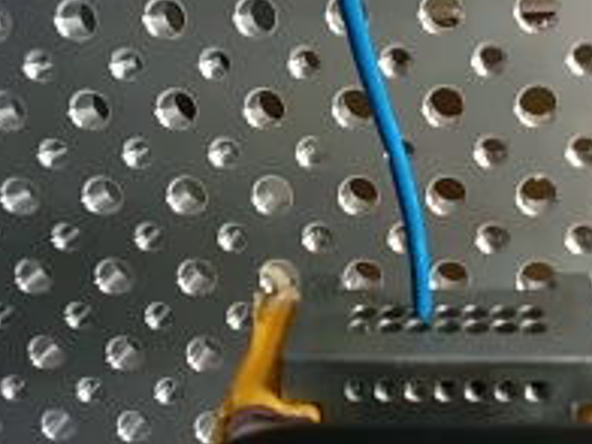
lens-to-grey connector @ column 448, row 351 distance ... 11.1 centimetres
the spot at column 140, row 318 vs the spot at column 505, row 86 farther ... The spot at column 140, row 318
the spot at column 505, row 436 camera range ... 8.0 centimetres
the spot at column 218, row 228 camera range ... 21.6 centimetres
